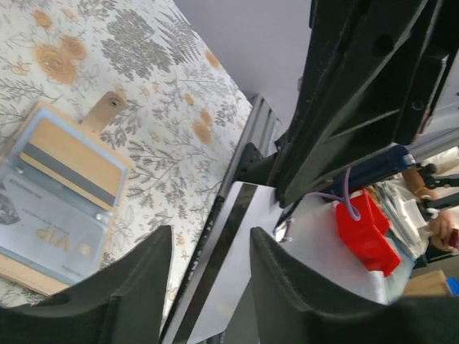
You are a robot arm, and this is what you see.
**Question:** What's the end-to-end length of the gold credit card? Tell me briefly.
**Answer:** 8.4 cm, roughly.

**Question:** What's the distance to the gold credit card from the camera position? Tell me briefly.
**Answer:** That's 29.1 cm.

